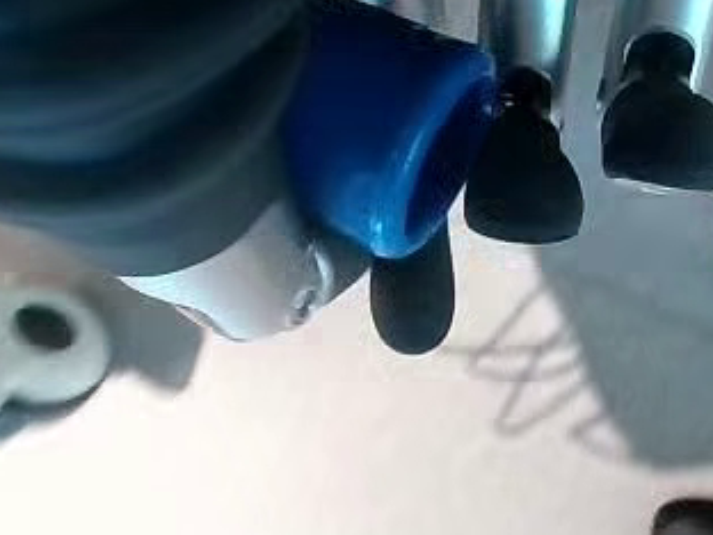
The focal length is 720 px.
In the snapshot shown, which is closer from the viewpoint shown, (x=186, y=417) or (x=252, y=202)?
(x=252, y=202)

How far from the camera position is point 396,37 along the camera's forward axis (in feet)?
0.32

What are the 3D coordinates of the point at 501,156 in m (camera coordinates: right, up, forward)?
(0.025, 0.019, 0.122)

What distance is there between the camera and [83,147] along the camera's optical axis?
7.0 cm

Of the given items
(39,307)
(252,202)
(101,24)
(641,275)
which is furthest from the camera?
(39,307)

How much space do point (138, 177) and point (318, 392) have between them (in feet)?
1.36

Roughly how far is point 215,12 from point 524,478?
432 mm

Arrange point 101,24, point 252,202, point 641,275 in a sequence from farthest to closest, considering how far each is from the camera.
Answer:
point 641,275
point 252,202
point 101,24

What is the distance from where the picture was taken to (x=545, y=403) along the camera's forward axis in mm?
432

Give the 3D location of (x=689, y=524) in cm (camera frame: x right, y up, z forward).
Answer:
(19.7, -15.3, 41.1)

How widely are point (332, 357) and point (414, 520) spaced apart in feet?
0.41

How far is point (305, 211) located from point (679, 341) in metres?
0.36

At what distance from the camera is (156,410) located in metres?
0.53

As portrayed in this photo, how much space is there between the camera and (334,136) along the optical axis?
0.306 ft

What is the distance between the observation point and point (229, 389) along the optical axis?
0.50m

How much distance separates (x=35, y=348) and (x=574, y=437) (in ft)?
1.11

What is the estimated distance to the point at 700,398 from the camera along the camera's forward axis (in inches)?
15.78

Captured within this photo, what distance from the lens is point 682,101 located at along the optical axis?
0.11 m

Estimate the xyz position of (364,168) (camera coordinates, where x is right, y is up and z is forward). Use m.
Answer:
(0.001, 0.013, 0.093)

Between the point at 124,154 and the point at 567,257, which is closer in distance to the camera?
the point at 124,154

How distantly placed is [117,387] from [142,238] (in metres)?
0.47

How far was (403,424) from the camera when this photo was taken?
465mm
